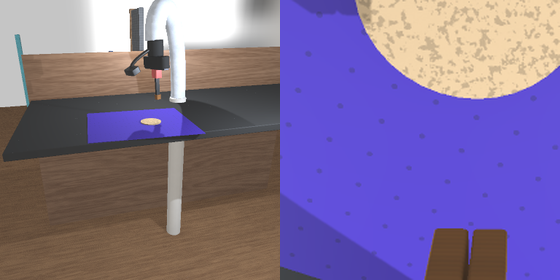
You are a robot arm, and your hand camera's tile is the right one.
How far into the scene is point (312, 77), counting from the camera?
235 mm.
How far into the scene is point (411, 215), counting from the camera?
264 mm.
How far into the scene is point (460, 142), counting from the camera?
239 mm.
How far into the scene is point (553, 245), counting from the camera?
260 mm.
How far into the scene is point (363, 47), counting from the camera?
223 mm.
